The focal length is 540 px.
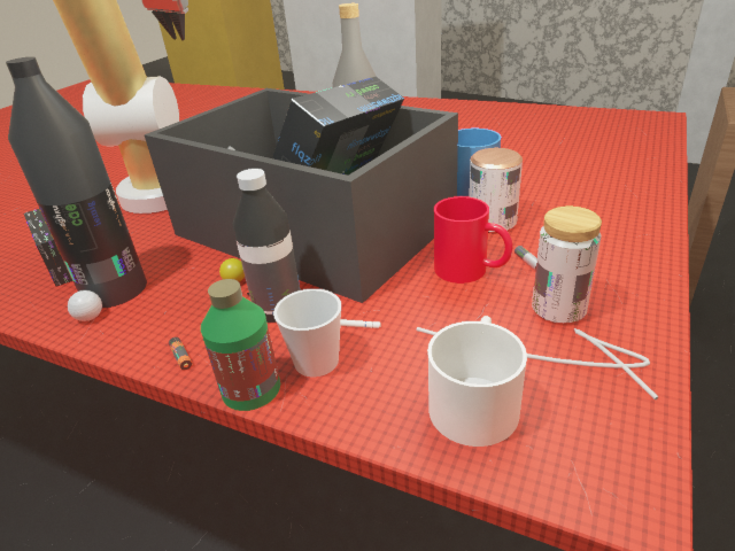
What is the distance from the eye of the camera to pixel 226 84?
7.800ft

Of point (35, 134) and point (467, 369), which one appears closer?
point (467, 369)

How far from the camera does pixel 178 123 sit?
32.76 inches

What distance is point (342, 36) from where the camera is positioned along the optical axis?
853mm

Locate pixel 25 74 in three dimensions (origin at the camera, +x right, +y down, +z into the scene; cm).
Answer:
(-37.3, -22.0, 59.2)

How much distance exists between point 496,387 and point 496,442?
7.4cm

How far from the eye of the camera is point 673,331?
2.010ft

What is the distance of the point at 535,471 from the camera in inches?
18.76

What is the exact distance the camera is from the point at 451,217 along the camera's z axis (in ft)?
2.425

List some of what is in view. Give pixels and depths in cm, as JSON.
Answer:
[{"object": "battery", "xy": [179, 354], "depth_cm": 62.1}, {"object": "mug", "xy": [465, 240], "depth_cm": 68.3}, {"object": "ball", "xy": [232, 270], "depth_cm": 73.6}]

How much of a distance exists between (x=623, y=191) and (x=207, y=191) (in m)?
0.668

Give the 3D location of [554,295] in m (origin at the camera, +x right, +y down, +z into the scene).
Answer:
(0.211, 0.023, 0.614)

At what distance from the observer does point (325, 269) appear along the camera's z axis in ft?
2.322

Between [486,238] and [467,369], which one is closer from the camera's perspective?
[467,369]

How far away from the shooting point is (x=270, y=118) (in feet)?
3.211

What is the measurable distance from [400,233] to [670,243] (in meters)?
0.382

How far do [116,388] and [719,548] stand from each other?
5.431 feet
